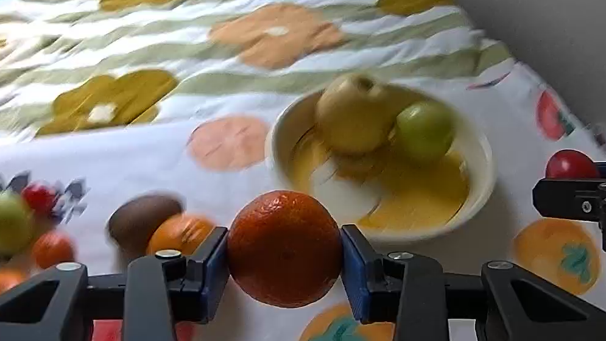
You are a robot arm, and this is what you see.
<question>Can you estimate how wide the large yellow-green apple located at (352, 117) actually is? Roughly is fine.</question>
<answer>Around 0.07 m</answer>
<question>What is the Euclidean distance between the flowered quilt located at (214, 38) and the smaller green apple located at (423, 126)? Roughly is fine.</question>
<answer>Around 0.67 m</answer>
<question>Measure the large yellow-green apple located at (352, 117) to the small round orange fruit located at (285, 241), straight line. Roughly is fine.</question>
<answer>Around 0.27 m</answer>
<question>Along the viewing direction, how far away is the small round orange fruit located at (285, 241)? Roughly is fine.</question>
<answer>Around 0.13 m</answer>
